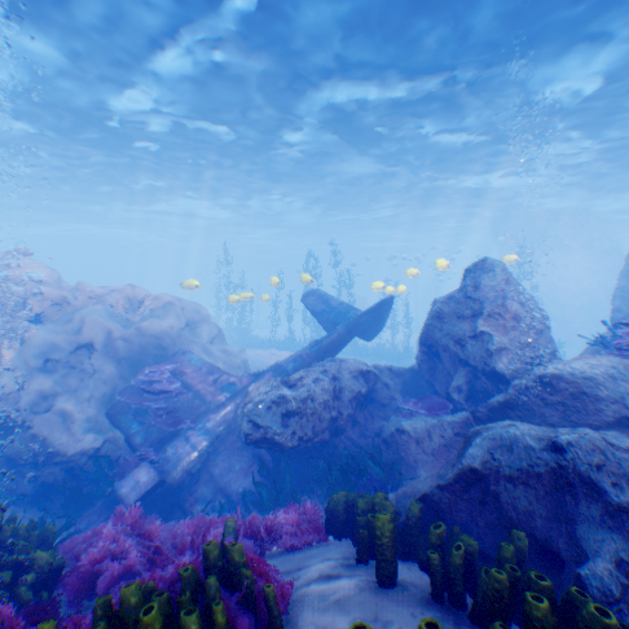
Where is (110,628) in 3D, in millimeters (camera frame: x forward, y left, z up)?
(2690, 1269, -1931)

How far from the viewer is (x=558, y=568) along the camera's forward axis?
4.22 meters

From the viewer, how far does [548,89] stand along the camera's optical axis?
641 inches

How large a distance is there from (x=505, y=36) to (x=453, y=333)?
10530 millimetres

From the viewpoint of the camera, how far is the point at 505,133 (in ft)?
68.3

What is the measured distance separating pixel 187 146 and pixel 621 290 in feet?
72.4

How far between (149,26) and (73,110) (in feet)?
28.9

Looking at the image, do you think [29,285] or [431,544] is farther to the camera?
[29,285]

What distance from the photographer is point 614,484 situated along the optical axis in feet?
13.5

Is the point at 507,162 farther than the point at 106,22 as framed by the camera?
Yes

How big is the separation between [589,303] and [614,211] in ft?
31.9

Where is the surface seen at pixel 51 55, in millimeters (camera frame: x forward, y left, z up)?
(14201, 9612, 9475)

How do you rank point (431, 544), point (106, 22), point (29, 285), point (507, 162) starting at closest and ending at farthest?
point (431, 544), point (106, 22), point (29, 285), point (507, 162)

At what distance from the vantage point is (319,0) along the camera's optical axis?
1132cm

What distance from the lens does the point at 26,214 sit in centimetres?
4612

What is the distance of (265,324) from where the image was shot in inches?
2068

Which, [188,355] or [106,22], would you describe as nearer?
[188,355]

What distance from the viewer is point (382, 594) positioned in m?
3.87

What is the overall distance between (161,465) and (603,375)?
855 cm

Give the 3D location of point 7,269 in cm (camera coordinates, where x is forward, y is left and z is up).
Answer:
(1439, 1095, 163)

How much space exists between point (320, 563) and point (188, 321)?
1066 centimetres

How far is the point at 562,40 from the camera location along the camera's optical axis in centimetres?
1309

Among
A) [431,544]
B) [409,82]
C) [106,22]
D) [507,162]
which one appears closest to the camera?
[431,544]
